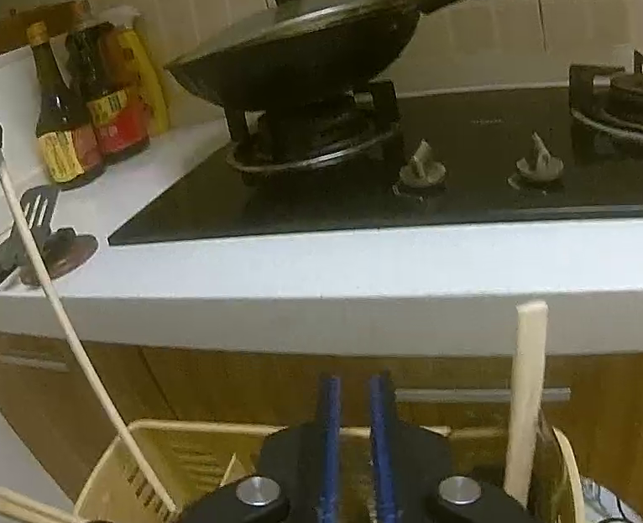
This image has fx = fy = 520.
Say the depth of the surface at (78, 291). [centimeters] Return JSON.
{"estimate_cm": 42}
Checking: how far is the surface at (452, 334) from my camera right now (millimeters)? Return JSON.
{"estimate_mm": 316}
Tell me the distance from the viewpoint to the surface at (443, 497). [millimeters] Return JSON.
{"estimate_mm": 74}
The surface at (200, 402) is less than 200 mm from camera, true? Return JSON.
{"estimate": false}
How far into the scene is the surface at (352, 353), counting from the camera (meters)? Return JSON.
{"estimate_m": 0.35}
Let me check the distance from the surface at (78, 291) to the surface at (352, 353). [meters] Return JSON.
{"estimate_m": 0.25}
